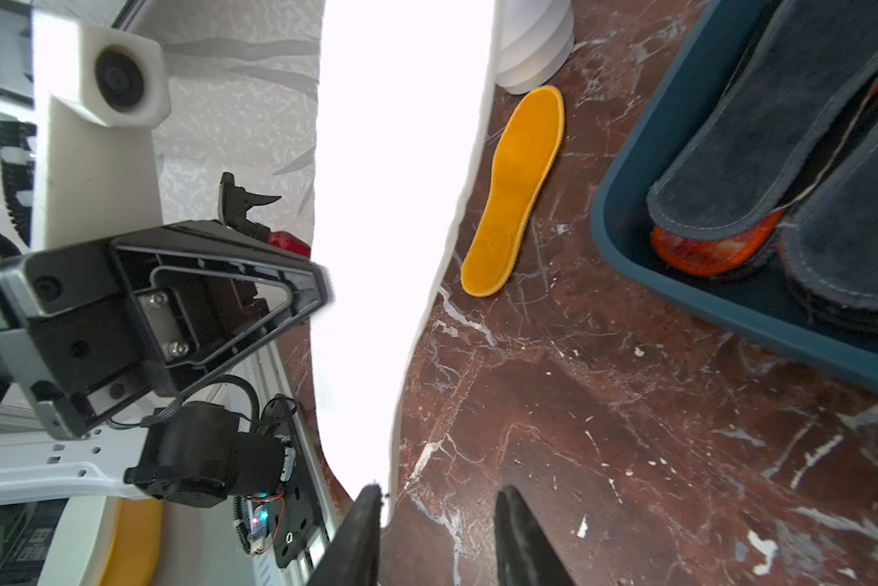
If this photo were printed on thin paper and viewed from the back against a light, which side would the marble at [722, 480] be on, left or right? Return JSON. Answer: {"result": "left"}
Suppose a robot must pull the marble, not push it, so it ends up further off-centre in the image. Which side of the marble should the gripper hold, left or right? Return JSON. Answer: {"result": "right"}
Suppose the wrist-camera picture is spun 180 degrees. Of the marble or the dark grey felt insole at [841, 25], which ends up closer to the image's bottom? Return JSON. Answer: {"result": "the dark grey felt insole"}
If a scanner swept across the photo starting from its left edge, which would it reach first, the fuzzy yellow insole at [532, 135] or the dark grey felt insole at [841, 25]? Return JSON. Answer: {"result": "the fuzzy yellow insole"}
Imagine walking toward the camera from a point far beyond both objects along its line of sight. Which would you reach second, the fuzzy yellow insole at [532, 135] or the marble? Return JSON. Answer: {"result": "the marble"}
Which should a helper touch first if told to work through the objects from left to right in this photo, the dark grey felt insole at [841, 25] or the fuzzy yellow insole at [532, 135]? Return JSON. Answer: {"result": "the fuzzy yellow insole"}
